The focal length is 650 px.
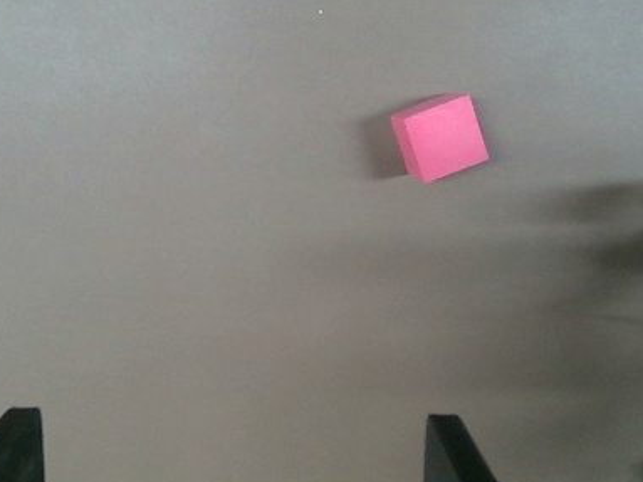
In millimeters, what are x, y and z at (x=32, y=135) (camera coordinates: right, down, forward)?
(-268, -98, 582)

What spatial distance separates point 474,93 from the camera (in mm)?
609

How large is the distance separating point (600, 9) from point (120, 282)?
1.698ft

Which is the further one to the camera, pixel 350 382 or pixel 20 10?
pixel 350 382

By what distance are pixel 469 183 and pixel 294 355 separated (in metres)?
0.239

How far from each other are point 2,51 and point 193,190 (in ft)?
0.704

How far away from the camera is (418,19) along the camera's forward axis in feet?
1.932

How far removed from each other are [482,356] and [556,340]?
0.249 feet

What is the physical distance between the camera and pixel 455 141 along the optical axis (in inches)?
21.97

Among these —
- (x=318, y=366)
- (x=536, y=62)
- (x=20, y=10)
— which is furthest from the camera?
(x=318, y=366)

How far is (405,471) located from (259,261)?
27.2cm

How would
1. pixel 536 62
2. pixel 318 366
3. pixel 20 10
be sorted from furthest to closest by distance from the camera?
pixel 318 366, pixel 536 62, pixel 20 10

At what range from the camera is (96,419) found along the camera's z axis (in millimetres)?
655

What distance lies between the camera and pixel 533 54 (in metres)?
0.606

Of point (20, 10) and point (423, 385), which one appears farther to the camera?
point (423, 385)

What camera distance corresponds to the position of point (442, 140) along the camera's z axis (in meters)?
0.557

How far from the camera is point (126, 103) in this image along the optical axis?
583 mm

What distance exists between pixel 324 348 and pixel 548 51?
353 mm

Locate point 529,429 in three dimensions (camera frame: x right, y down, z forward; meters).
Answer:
(0.213, 0.193, 0.696)

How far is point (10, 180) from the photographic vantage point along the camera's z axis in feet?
1.936

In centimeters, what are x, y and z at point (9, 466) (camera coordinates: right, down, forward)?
(-6.4, 4.6, 13.1)

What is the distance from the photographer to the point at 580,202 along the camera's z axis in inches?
25.33

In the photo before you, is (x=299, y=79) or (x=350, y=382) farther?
(x=350, y=382)
